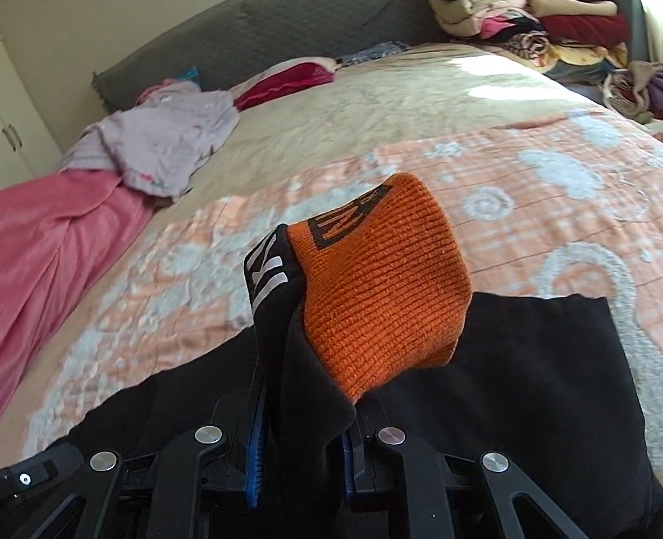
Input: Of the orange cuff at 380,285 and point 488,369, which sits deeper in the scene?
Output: point 488,369
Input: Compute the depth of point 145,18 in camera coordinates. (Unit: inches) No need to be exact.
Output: 59
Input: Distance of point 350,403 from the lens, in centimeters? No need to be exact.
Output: 8
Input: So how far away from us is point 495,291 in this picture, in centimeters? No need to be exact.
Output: 26
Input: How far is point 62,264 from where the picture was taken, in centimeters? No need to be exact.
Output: 49
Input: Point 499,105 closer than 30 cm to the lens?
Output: no
